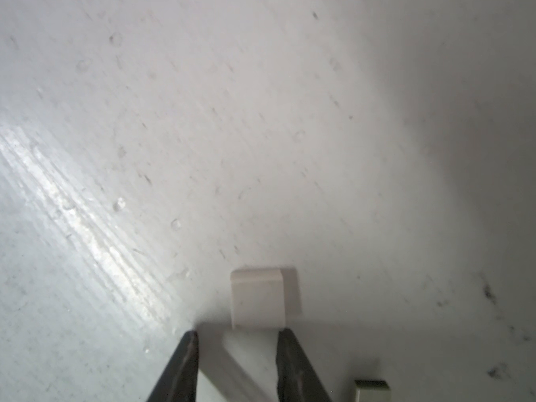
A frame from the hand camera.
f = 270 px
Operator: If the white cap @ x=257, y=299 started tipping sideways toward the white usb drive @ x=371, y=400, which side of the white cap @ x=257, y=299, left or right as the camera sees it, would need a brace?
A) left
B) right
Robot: B
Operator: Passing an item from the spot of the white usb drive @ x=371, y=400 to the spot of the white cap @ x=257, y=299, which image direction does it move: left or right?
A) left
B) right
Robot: A
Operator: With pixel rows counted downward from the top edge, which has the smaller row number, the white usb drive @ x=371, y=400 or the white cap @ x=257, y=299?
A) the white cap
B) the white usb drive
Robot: A
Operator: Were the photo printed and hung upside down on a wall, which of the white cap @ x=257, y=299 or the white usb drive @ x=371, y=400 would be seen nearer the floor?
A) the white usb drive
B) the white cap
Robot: B
